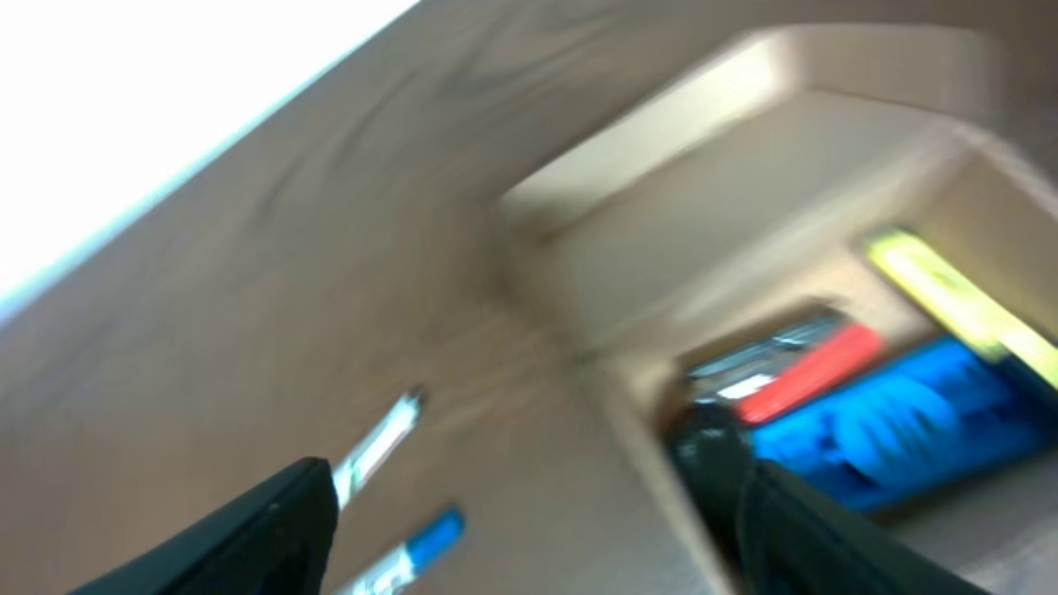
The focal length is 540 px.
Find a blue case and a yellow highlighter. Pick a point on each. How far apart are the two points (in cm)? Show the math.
Blue case: at (931, 422), depth ~ 25.4 cm
Yellow highlighter: at (971, 314), depth ~ 25.7 cm
Difference across the image ~ 5.6 cm
Depth difference = 25.7 - 25.4 = 0.3 cm
Distance = sqrt(difference across the image**2 + depth difference**2) = sqrt(5.6**2 + 0.3**2) = 5.6 cm
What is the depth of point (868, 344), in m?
0.28
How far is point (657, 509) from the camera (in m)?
0.31
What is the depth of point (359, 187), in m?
0.43
